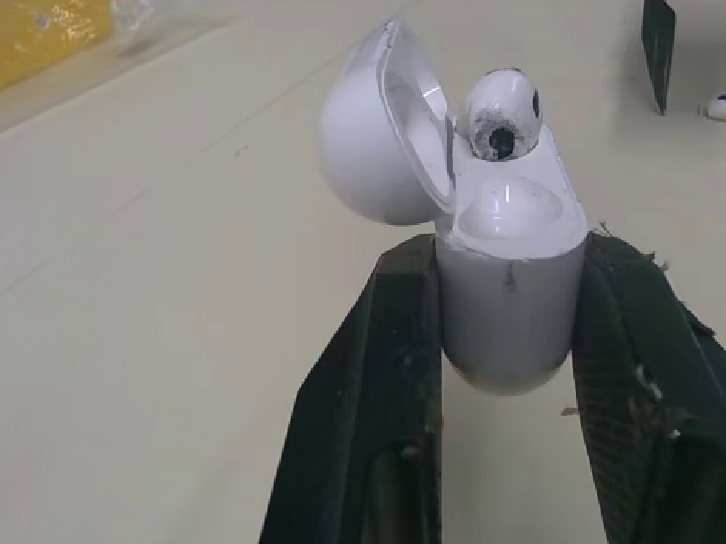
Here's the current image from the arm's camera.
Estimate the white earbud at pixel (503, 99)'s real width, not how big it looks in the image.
0.011 m

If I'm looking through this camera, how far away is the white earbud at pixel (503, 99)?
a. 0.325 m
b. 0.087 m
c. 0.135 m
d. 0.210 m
b

